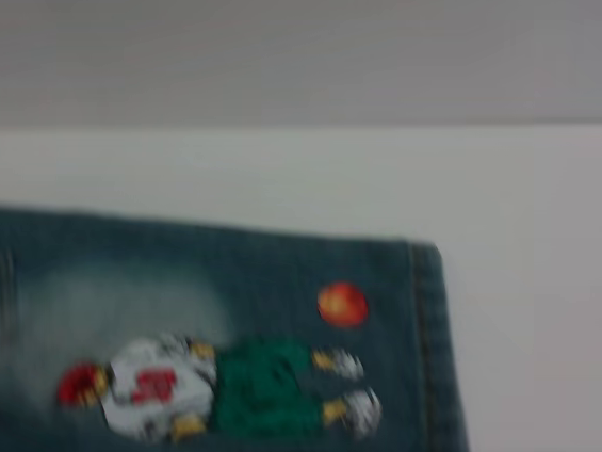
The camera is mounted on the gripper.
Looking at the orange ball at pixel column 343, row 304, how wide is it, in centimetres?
2.7 centimetres.
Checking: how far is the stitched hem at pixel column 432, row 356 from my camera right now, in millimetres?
335 millimetres.
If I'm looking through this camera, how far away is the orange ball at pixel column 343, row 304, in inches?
14.3 inches.
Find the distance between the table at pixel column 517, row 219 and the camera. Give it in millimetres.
406 millimetres.
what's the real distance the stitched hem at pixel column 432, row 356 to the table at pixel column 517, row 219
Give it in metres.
0.122 metres.
